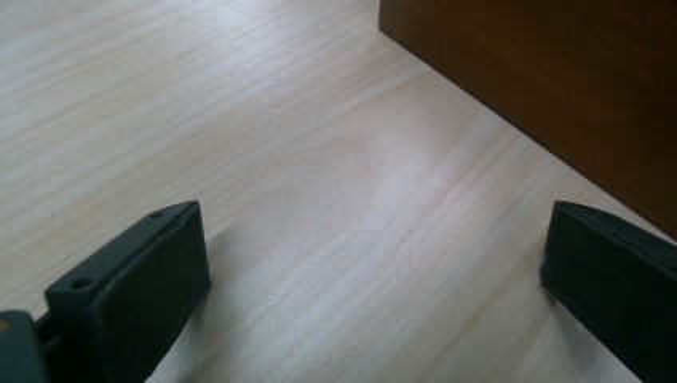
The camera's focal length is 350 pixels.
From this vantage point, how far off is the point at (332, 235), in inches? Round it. 4
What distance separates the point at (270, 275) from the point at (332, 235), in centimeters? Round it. 2
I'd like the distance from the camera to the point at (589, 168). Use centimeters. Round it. 11
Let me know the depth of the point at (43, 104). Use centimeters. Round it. 13
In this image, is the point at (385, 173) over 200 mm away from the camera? no
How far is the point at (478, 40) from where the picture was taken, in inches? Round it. 5
